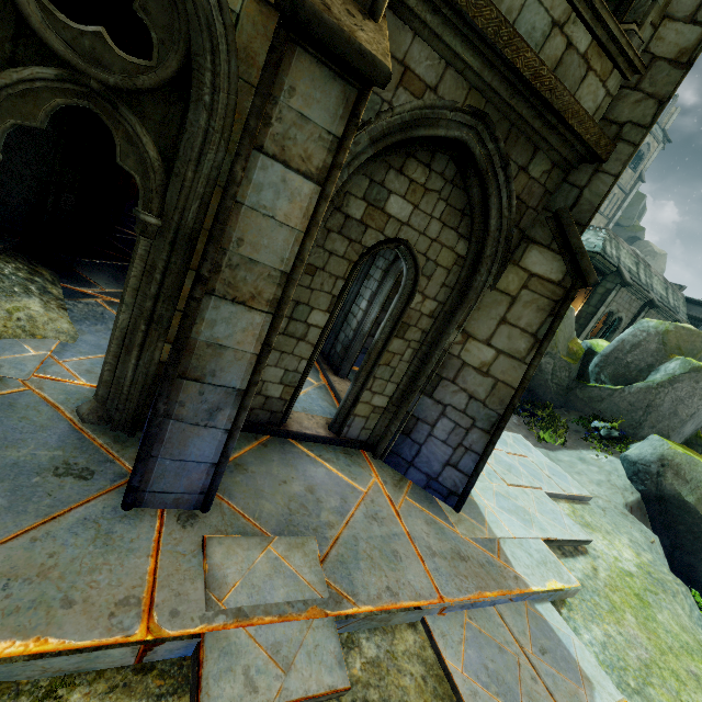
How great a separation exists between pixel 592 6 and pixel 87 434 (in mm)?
6375

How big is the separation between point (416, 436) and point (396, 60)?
4389 millimetres

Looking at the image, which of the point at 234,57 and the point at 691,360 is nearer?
the point at 234,57

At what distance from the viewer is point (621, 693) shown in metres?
3.87

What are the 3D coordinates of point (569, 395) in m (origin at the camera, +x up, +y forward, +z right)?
(-1.60, 12.68, 7.90)

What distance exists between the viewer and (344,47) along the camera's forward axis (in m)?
2.29

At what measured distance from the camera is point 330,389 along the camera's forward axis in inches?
273

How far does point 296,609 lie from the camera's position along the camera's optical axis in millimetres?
2885

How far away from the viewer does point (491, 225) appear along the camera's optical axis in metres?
4.22

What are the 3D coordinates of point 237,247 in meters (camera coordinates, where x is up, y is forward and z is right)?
(0.77, 2.61, -0.84)

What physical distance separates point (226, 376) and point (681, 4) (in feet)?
19.3

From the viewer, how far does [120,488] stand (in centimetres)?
312

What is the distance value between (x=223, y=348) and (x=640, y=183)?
58.1m

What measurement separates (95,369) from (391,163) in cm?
428

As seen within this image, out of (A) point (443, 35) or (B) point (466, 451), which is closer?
(A) point (443, 35)

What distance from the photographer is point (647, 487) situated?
9109mm

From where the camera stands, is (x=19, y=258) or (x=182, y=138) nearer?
(x=182, y=138)

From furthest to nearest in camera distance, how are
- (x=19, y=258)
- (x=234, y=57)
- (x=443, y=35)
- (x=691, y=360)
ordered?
1. (x=691, y=360)
2. (x=19, y=258)
3. (x=443, y=35)
4. (x=234, y=57)

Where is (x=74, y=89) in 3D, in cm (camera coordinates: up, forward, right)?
(190, 255, -201)

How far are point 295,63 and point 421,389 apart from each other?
13.0 feet

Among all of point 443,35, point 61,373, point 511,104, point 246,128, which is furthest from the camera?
point 61,373

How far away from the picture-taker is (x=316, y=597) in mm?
3049

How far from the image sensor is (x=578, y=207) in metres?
4.14
